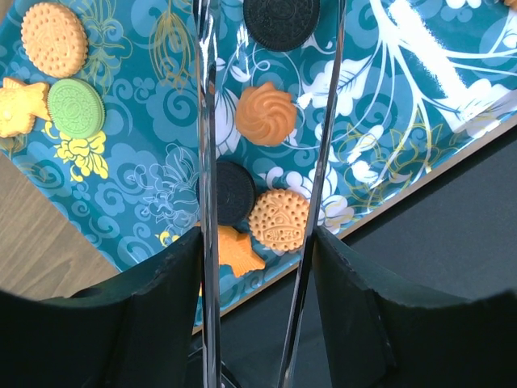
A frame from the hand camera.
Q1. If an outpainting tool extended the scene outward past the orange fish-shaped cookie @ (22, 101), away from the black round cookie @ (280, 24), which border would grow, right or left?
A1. left

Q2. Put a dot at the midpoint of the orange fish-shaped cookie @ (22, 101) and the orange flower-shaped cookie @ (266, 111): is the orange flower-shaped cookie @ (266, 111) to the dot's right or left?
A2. right

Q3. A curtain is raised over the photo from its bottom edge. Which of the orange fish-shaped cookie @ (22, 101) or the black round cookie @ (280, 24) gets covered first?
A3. the orange fish-shaped cookie

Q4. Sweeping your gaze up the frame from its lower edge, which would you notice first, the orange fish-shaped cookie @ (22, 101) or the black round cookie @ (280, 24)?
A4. the orange fish-shaped cookie

